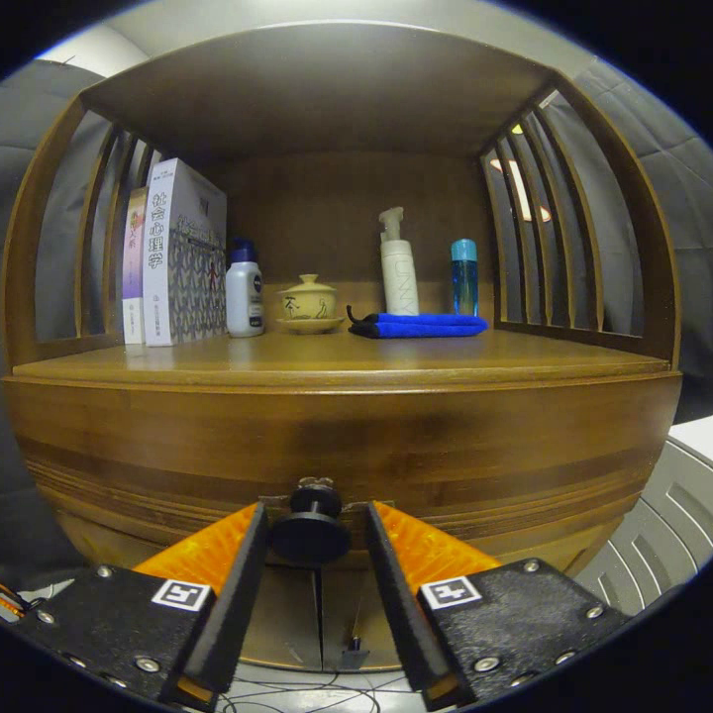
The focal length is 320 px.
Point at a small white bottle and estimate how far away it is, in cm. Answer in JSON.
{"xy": [246, 320], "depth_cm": 36.8}
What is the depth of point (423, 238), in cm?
45.2
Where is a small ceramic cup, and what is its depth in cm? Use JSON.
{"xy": [307, 298], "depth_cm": 36.8}
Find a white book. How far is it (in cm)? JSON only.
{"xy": [183, 254], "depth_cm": 31.7}
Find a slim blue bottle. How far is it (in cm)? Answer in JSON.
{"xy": [460, 249], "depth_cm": 35.9}
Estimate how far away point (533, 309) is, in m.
0.344
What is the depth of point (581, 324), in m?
0.244
